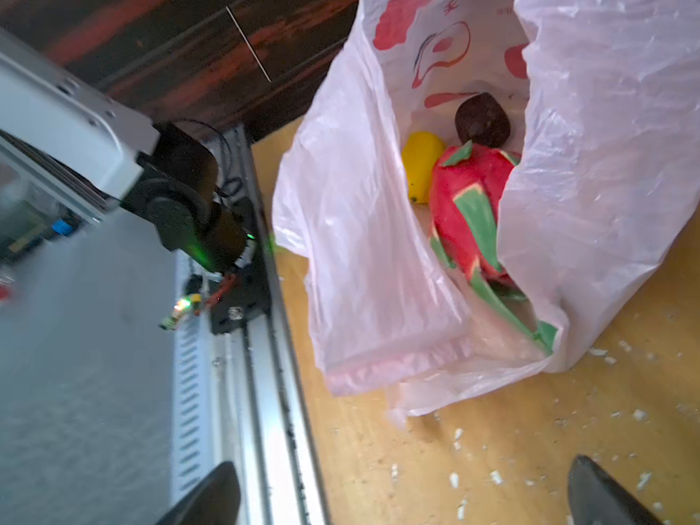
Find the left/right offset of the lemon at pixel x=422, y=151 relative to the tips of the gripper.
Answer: 28 millimetres right.
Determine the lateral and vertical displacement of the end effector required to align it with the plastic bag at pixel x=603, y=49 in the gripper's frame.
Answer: 92 millimetres right / 99 millimetres up.
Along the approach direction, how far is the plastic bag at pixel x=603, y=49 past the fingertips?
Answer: Approx. 121 millimetres.
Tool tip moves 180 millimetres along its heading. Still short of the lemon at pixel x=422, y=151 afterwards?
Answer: Yes.
